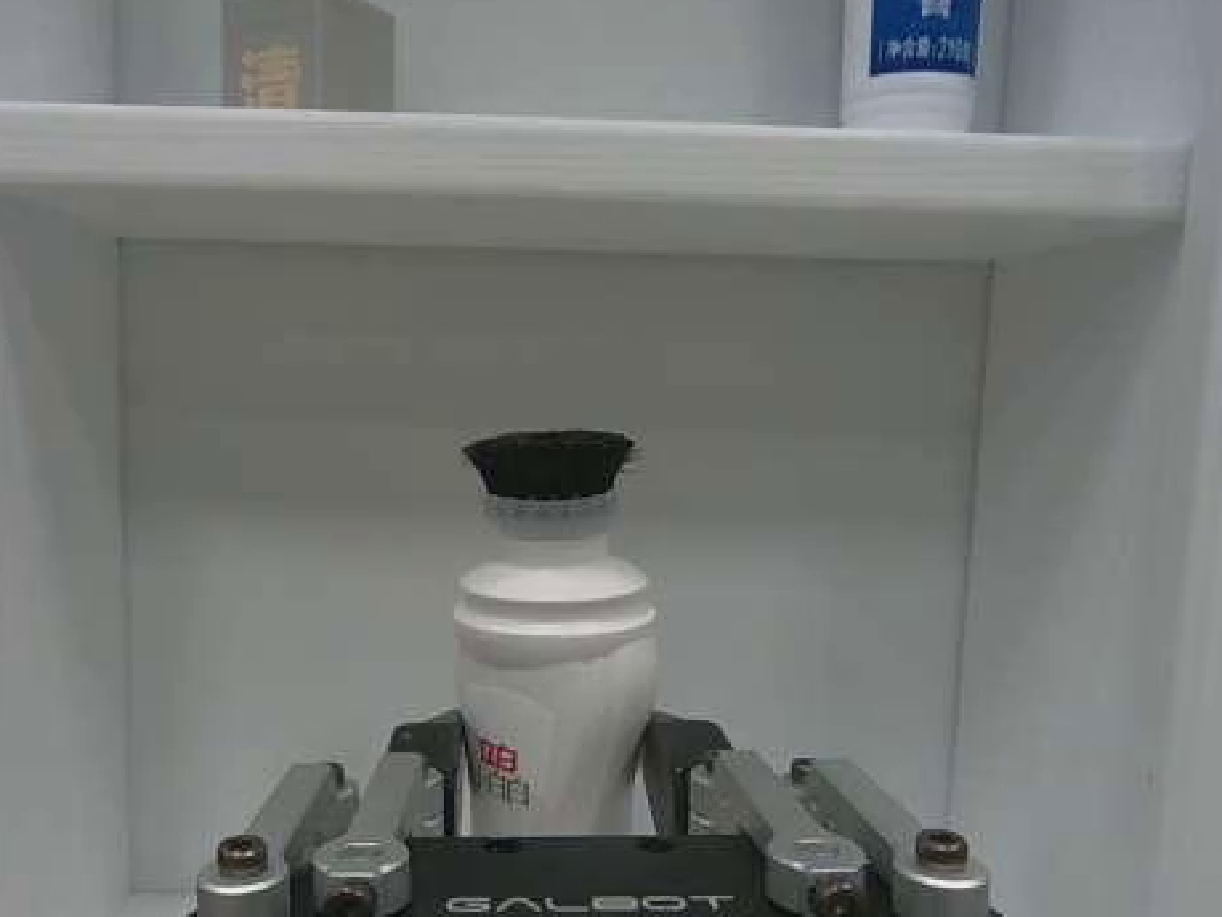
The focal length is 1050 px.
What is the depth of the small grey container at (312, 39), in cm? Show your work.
Actual size ≈ 4.4 cm
Endpoints: (224, 39), (394, 39)
Size in pixels = 394 - 224 = 170 px
Distance = focal length * actual size / size in pixels = 1050 * 4.4 / 170 = 27.2 cm
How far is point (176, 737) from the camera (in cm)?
33.6
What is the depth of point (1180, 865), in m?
0.229
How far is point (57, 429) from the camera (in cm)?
27.2
